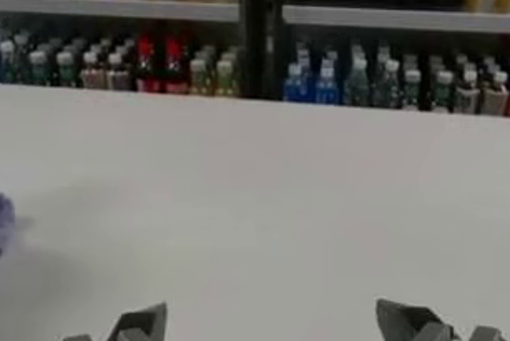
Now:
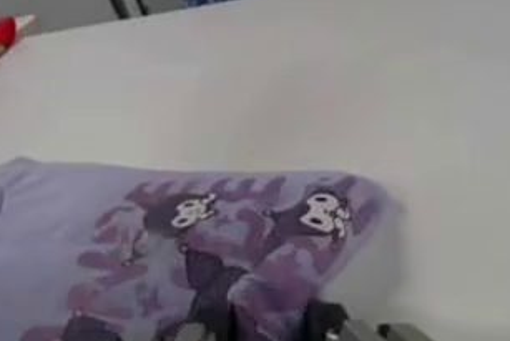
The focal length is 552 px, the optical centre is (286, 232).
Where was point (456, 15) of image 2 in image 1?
[80, 127]
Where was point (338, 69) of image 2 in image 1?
out of view
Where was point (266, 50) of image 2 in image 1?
out of view
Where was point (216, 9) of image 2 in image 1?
out of view
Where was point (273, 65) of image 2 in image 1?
out of view
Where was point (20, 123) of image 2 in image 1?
out of view
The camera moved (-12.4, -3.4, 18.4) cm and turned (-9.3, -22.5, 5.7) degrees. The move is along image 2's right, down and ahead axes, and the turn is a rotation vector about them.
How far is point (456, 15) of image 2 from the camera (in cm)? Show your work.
Same point in image 1: (80, 127)
Lens distortion: small
Corrected for the turn = (80, 127) rotated by (9.3, 22.5, -5.7) degrees = (289, 50)
Shift in x = 289 − 456 = -167 px
Pixels from centre = 289 − 286 = 3 px
Depth = (focal length × move right − pixels from centre × move ahead) / shift = (552 × (-12.4) − 3 × 18.4) / (-167) = (-6844.8 − 55.2) / (-167) = -6900 / (-167) = 41.3 cm
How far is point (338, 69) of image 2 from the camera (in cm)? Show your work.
Same point in image 1: out of view, so can't triangulate
Depth ≈ 40.2 cm
